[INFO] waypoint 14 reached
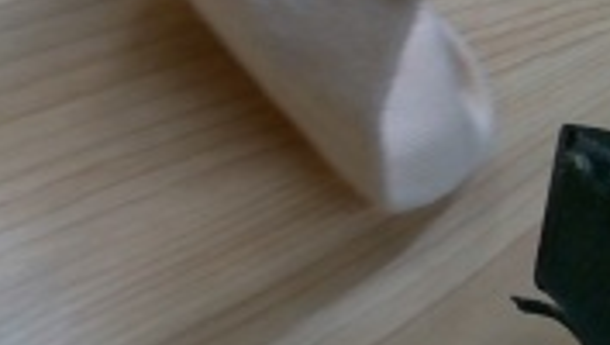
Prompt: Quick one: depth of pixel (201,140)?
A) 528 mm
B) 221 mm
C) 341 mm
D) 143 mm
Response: D) 143 mm

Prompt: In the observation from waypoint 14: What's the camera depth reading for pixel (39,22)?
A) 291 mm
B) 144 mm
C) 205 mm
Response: B) 144 mm

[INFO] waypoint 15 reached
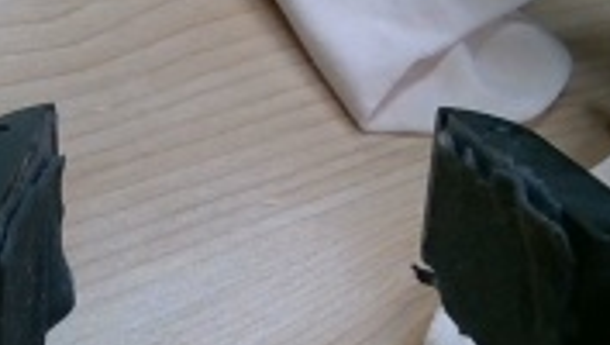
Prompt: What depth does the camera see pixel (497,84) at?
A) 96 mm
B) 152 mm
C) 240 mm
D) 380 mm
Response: C) 240 mm

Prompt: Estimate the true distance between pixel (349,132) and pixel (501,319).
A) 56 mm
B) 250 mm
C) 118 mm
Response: C) 118 mm

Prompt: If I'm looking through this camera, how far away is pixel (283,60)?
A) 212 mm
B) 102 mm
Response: A) 212 mm

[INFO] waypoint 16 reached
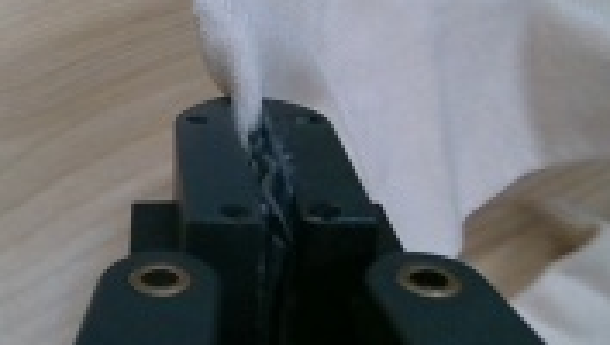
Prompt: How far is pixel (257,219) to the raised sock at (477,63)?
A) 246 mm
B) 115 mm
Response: B) 115 mm

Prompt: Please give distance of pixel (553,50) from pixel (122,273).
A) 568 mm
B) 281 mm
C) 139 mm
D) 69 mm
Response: C) 139 mm

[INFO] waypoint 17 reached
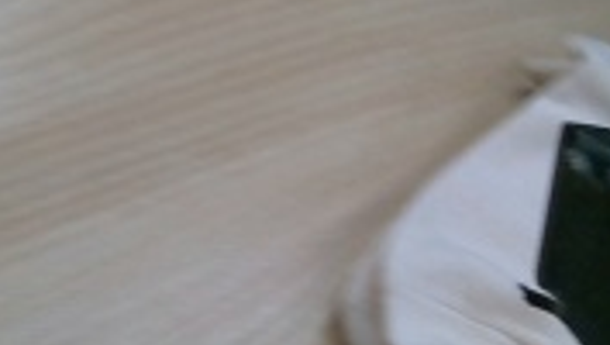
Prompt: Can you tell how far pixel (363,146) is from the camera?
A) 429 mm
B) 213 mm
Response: B) 213 mm

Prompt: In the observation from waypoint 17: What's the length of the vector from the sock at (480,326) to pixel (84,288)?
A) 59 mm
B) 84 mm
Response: B) 84 mm

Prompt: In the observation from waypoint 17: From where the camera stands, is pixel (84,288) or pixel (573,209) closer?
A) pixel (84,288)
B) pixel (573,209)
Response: B) pixel (573,209)

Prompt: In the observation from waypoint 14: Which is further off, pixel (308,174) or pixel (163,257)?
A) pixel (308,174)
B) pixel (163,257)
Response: A) pixel (308,174)

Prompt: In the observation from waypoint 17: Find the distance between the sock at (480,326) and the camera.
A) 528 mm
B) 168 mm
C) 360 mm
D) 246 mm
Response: B) 168 mm

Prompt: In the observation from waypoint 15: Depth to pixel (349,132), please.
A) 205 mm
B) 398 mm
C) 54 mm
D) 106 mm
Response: A) 205 mm

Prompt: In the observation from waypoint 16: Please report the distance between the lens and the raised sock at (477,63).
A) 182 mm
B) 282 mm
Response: A) 182 mm

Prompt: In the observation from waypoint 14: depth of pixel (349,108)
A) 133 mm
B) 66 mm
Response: A) 133 mm

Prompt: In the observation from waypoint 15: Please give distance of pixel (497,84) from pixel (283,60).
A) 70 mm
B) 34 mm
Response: A) 70 mm

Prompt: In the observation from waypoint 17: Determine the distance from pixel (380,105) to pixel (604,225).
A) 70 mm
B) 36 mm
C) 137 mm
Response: C) 137 mm

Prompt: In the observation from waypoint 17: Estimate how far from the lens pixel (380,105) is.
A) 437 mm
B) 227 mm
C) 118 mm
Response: B) 227 mm

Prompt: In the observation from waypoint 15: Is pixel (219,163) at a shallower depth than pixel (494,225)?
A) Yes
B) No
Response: B) No

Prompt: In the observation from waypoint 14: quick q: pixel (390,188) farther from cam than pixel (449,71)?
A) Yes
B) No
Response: B) No

